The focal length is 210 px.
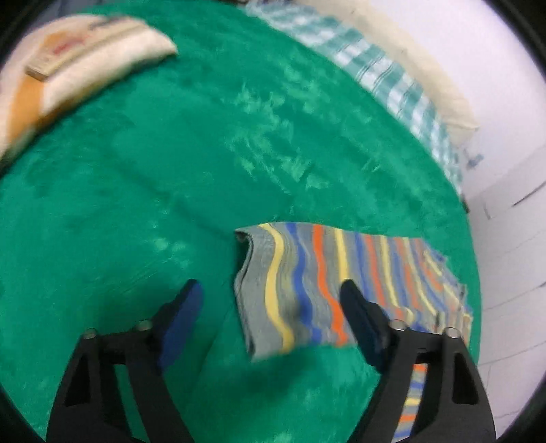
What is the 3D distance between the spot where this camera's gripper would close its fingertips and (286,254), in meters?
0.025

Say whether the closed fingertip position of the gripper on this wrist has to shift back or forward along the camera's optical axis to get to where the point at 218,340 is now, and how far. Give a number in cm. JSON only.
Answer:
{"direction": "back", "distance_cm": 2.4}

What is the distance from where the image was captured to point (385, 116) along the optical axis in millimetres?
508

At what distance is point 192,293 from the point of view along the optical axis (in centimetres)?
9.2

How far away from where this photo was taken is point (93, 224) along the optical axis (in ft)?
0.313

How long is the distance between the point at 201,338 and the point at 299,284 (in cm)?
7.5

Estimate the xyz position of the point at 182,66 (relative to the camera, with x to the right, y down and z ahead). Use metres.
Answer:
(-0.107, -0.196, 0.186)

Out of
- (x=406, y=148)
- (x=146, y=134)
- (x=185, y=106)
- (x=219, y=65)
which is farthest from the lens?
(x=406, y=148)

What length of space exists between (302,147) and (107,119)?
0.192 m

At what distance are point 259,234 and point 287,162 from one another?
0.083 metres

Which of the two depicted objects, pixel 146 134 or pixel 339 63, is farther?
pixel 339 63

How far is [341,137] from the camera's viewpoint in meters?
0.263

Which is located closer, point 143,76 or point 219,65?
point 143,76

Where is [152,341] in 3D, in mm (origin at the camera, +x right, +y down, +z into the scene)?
(-44, 43, 61)

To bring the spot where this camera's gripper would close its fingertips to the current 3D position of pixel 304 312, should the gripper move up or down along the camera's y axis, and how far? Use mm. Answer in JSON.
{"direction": "down", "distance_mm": 24}

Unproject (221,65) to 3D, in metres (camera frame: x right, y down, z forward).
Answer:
(-0.064, -0.216, 0.217)

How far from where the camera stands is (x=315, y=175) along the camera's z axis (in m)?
0.200

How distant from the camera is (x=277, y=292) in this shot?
13.2cm

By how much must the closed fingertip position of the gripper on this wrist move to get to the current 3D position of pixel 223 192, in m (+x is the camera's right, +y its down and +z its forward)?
(-0.032, -0.059, 0.016)

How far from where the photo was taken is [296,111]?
0.238 meters

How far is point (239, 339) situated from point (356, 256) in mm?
127

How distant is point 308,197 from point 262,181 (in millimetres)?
44

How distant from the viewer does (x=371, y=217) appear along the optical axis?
0.727 feet

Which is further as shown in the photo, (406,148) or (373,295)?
(406,148)

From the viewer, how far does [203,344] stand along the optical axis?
0.102m

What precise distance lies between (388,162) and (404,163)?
10.5 centimetres

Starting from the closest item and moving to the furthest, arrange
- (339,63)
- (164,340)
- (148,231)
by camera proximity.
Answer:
(164,340), (148,231), (339,63)
